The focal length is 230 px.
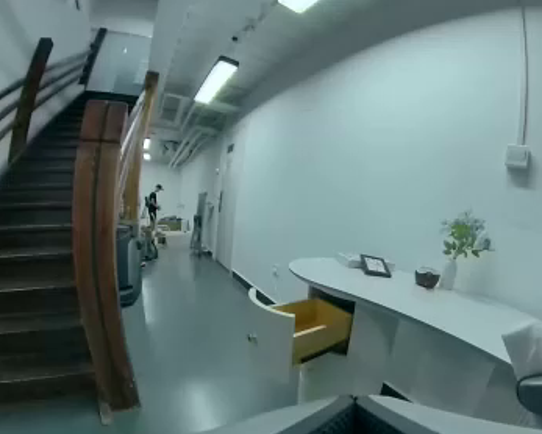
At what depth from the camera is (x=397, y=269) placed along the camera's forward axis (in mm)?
1039

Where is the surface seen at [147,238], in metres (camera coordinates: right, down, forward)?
(-2.012, 0.263, 3.924)

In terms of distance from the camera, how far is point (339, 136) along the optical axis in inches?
63.63

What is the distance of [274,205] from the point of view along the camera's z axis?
2318 mm

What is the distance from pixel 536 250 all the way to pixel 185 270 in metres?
3.58

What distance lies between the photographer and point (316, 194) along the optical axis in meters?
1.75

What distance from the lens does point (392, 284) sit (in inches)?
28.59

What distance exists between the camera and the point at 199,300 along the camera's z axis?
2332 mm

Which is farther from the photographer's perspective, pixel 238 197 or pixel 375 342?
pixel 238 197

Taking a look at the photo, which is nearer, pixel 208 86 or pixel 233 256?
pixel 208 86

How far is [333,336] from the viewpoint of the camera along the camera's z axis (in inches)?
26.59

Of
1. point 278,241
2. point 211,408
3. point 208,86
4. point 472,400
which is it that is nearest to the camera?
point 472,400

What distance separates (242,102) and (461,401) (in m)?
4.18

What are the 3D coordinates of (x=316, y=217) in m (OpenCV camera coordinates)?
(0.321, 0.000, 1.717)

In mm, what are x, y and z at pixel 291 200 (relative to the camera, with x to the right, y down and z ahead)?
(167, -140, 2056)

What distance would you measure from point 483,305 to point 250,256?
93.11 inches

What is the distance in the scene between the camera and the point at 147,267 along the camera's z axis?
3.30 meters

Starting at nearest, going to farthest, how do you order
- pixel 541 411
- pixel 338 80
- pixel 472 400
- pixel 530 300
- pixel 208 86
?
pixel 541 411, pixel 530 300, pixel 472 400, pixel 338 80, pixel 208 86

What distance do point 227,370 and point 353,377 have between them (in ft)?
2.84

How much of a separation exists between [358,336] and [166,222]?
476.0 centimetres

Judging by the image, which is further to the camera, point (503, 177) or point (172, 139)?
point (172, 139)

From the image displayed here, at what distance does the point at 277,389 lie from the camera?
1.09 meters

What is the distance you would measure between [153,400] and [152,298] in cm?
139.8
